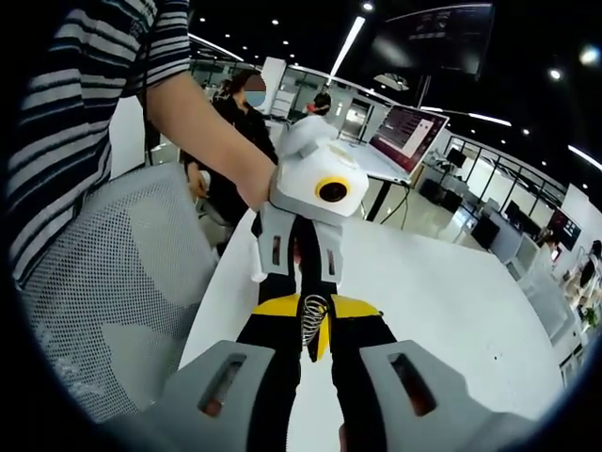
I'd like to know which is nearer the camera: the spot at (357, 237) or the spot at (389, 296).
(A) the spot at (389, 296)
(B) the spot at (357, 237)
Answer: A
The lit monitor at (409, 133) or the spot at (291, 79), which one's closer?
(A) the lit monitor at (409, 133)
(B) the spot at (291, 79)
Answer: A
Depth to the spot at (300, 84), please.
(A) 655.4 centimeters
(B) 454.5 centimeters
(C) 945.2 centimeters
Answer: B
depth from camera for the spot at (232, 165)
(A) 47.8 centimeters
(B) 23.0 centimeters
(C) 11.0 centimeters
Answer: B
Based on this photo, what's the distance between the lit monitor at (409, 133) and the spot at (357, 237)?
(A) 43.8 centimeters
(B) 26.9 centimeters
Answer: A
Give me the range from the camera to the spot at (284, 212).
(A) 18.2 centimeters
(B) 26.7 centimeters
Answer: A
